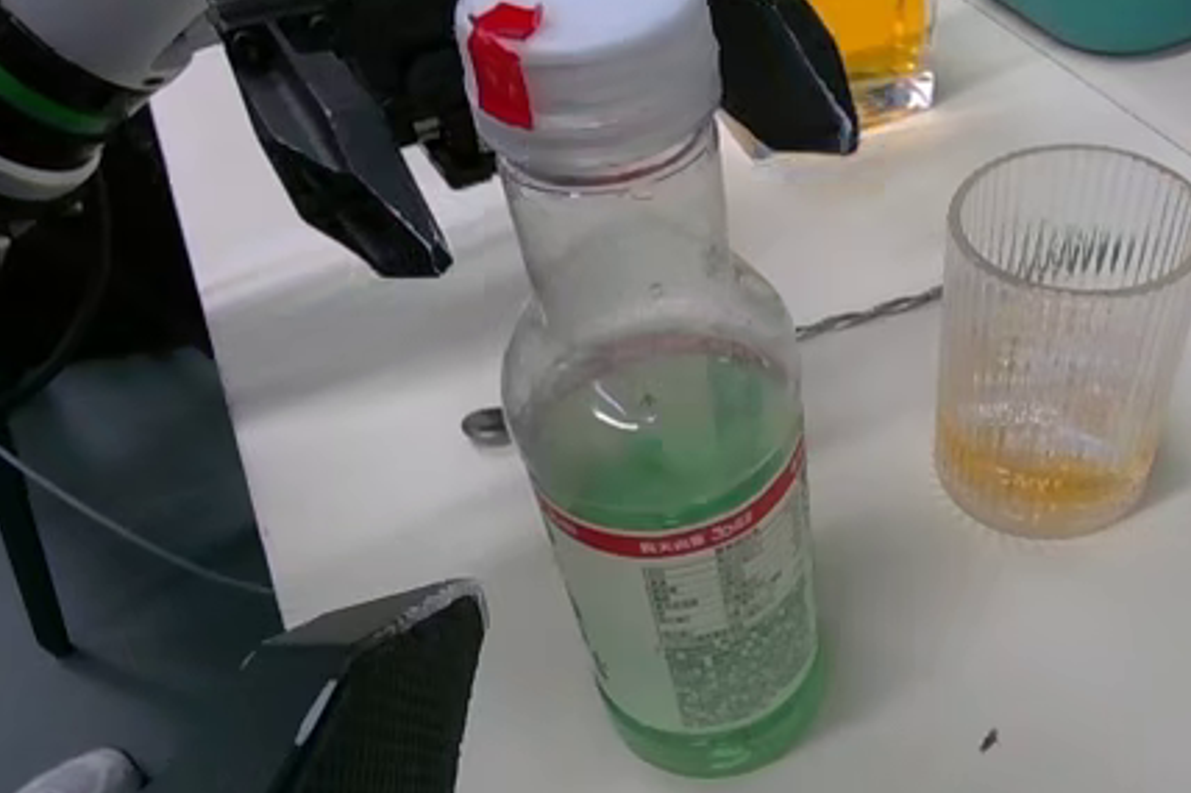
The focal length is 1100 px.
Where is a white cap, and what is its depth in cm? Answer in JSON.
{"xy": [594, 59], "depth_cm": 14.7}
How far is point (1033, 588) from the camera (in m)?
0.323
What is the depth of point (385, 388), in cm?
39.2
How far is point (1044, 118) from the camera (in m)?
0.479
